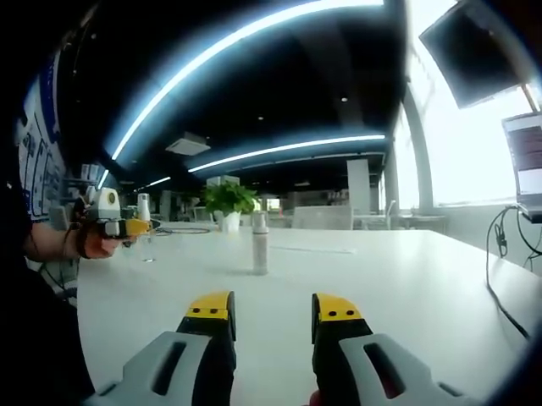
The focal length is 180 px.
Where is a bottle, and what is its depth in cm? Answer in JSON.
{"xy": [260, 230], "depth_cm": 33.1}
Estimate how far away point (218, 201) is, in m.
1.01
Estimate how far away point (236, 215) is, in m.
1.11
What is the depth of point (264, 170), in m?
5.41
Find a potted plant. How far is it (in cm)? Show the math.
Position in the image: (229, 200)
Endpoints: (206, 207), (253, 207)
Span in the image = 253 - 206 = 47 px
True span: about 29.0 cm
Depth = focal length * true span / span in the image = 180 * 29.0 / 47 = 111.1 cm
